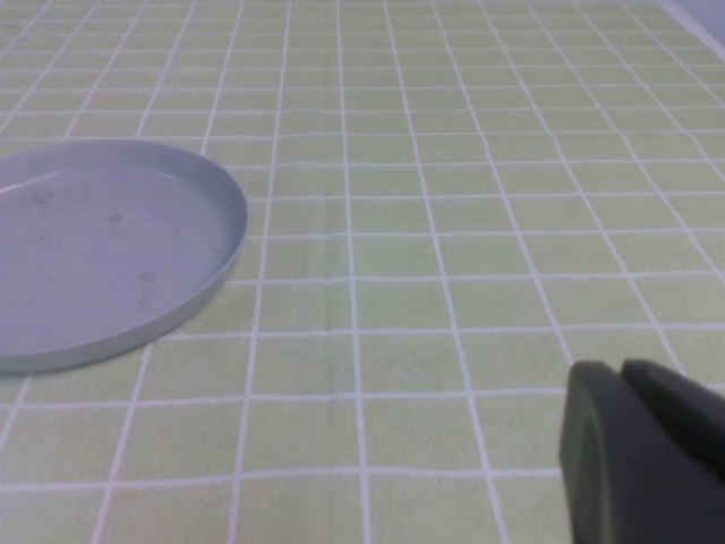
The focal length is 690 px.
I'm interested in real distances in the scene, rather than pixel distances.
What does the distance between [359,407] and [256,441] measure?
0.048 m

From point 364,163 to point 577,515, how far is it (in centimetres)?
38.5

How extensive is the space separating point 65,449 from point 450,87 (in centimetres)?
42.2

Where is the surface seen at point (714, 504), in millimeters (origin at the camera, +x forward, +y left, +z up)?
(72, -37, -23)

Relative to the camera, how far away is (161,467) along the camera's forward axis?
28.2 centimetres

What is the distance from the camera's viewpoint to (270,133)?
510 millimetres

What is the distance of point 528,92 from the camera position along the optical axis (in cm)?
57.3

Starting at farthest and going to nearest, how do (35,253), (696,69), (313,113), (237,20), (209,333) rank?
(237,20) > (696,69) > (313,113) > (35,253) > (209,333)

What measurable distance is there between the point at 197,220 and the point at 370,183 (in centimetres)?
11.7

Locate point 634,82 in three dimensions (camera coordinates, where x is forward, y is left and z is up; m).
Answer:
(0.592, -0.234, 0.175)

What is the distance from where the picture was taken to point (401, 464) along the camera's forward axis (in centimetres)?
28.6

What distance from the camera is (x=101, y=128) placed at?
1.675 feet

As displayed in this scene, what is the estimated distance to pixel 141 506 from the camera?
0.269 metres

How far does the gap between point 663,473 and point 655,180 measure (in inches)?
16.95

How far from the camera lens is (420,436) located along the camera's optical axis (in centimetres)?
29.7

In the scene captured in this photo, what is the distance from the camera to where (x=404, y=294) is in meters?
0.370

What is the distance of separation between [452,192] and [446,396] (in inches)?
6.94

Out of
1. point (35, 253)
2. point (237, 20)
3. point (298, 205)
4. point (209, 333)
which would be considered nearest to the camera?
point (209, 333)

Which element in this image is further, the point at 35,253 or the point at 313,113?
the point at 313,113

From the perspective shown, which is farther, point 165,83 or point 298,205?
point 165,83

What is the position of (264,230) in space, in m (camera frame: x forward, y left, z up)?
(0.412, 0.058, 0.034)

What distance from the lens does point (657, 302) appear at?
371 mm

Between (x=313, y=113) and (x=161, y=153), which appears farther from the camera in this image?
(x=313, y=113)
